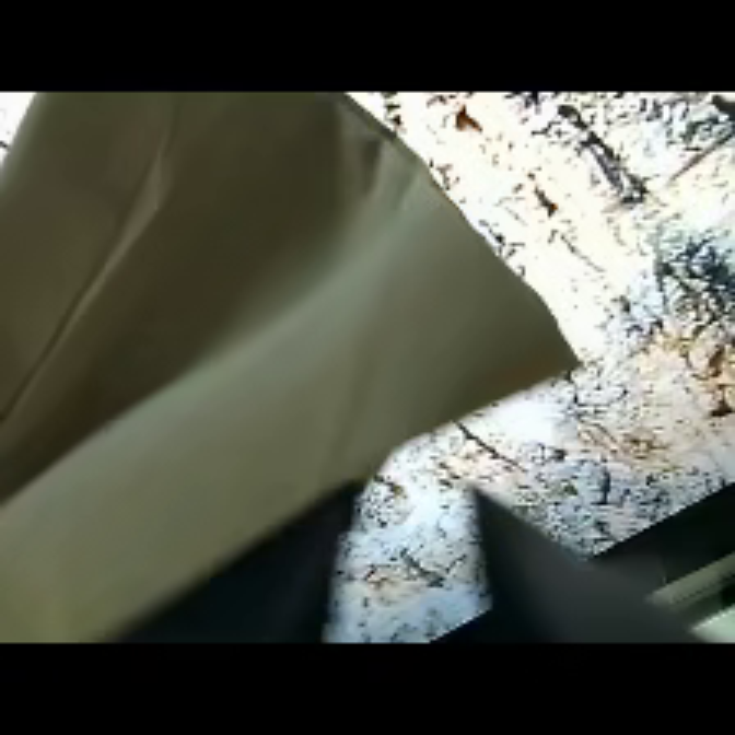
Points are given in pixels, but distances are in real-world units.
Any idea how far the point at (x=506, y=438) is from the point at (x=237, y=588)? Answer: 29.7cm
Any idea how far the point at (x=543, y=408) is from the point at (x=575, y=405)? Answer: 1.6cm
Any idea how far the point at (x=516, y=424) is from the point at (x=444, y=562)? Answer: 9.8cm
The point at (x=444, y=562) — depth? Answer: 43.2cm
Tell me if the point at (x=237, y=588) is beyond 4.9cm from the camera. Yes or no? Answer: Yes
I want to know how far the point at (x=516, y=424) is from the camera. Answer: 38.5cm
